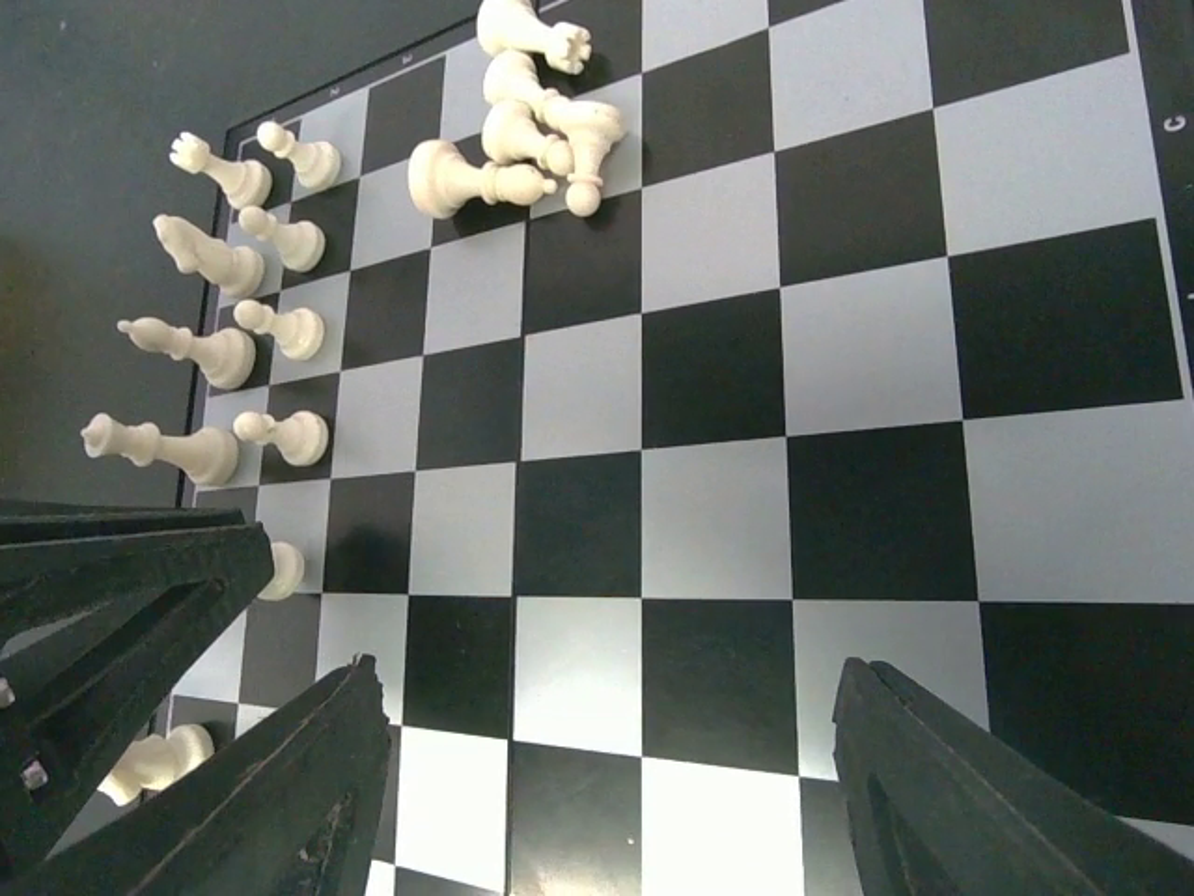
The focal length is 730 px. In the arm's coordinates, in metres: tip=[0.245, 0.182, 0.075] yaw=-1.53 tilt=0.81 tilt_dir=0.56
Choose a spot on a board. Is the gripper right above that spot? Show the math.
Board: at (840, 396)
Spot straight below the gripper: (735, 677)
Offset right in the picture: about 0.024 m
Offset up in the picture: about 0.052 m
Picture right, in the arm's axes = (cos(yaw), sin(yaw)) = (cos(-1.53), sin(-1.53)) = (0.041, -0.999)
Picture up, in the arm's axes = (-sin(yaw), cos(yaw)) = (0.999, 0.041)
Move = offset right * picture right + offset up * picture up = 0.024 * (0.041, -0.999) + 0.052 * (0.999, 0.041) = (0.053, -0.022) m
Goal = tip + move = (0.245, 0.182) + (0.053, -0.022) = (0.298, 0.160) m
Distance to move = sqrt(0.053^2 + (-0.022)^2) = 0.057 m
Lined up (within 0.02 m)? 0.057 >= 0.02, so no
